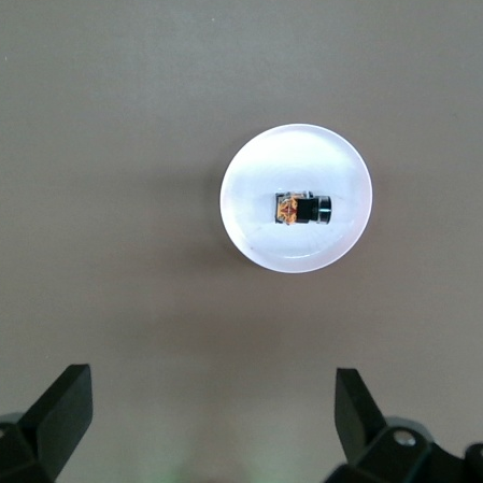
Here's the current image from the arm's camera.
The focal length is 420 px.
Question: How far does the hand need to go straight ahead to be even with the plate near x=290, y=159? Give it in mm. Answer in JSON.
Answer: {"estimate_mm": 356}

